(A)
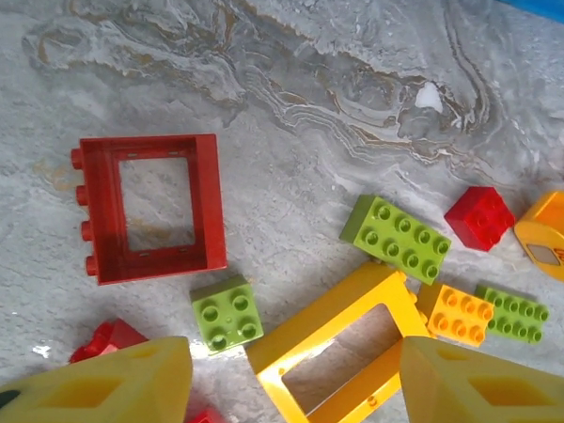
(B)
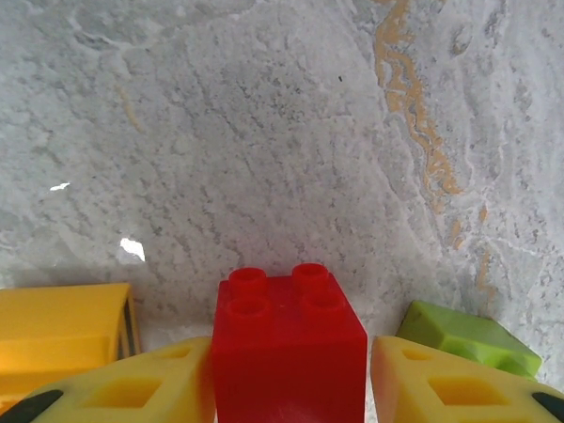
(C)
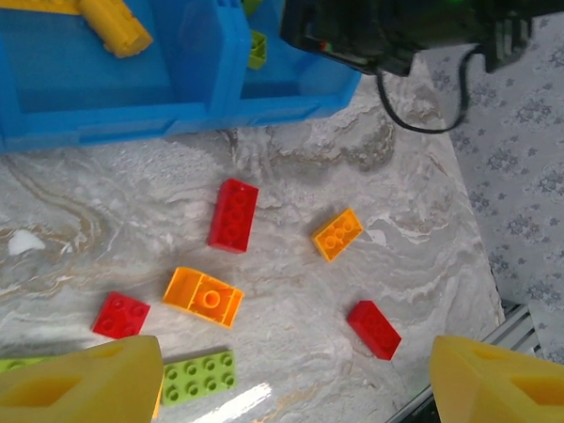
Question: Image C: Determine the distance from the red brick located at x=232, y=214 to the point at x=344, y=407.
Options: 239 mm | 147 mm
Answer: 239 mm

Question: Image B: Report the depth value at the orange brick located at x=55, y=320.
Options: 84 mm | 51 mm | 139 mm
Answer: 84 mm

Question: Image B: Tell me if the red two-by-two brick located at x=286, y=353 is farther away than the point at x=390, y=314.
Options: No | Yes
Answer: No

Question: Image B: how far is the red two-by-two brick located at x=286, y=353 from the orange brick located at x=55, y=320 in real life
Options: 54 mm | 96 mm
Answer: 54 mm

